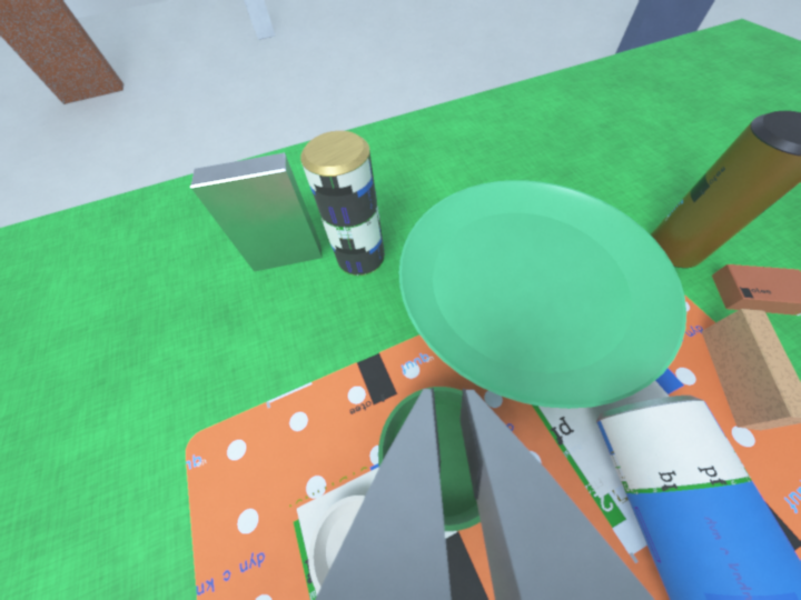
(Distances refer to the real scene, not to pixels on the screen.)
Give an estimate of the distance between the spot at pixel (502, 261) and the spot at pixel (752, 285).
about 22.1 cm
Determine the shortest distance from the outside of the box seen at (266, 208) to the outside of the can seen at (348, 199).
about 1.8 cm
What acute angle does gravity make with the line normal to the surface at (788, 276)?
about 0°
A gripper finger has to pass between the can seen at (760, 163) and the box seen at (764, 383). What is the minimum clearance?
about 7.0 cm
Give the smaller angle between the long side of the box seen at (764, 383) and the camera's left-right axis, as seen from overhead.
about 82°
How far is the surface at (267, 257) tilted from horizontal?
about 90°
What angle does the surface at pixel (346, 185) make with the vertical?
about 0°
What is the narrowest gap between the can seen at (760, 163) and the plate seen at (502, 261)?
about 1.0 cm
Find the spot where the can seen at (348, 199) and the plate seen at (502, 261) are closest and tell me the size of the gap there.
about 2.2 cm
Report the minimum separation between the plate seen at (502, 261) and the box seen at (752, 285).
about 5.3 cm
